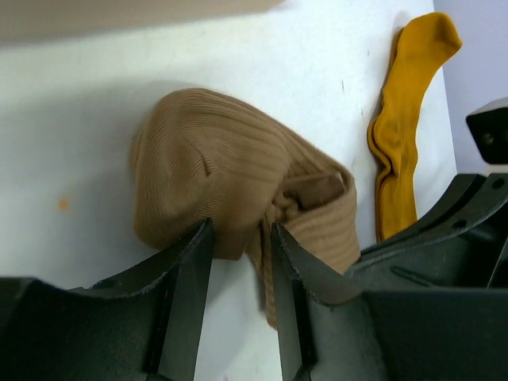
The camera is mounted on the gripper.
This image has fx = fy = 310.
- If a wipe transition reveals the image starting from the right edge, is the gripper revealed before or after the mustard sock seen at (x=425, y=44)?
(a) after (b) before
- (a)
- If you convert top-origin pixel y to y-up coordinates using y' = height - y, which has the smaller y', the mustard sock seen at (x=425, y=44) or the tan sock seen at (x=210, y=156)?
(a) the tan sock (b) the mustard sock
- (a)
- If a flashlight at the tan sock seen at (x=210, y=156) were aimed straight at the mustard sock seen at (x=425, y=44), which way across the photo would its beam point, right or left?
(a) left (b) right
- (b)
